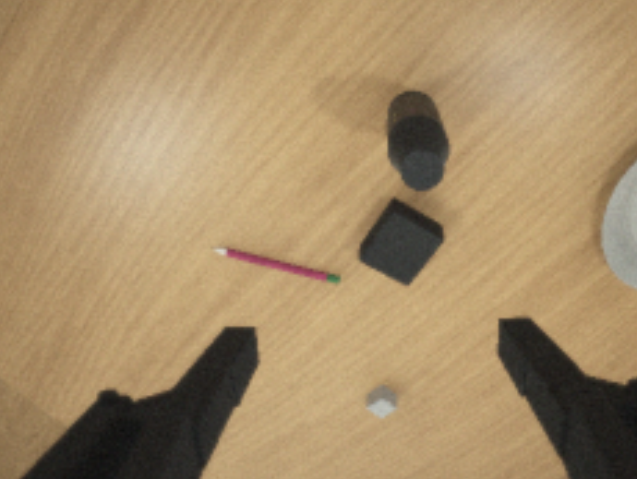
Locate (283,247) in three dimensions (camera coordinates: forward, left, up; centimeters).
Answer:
(55.5, 3.7, -0.9)

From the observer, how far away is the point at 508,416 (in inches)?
25.57

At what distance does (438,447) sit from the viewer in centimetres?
69.1

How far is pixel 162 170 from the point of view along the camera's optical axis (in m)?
0.53

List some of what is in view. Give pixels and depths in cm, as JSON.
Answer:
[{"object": "bottle", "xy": [416, 139], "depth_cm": 35.9}, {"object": "block", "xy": [380, 400], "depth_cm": 61.5}, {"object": "pen", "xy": [278, 264], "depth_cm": 55.7}, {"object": "box", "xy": [400, 242], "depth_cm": 49.8}]

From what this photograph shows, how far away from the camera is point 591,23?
1.318 feet

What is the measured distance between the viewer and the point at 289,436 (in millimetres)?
708

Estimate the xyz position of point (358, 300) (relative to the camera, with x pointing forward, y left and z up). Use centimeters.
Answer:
(57.8, -4.4, -6.8)

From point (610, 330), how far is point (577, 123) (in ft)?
0.91

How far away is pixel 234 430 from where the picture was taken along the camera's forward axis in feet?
2.35

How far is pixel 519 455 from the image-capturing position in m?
0.69

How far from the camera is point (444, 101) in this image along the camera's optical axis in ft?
1.50
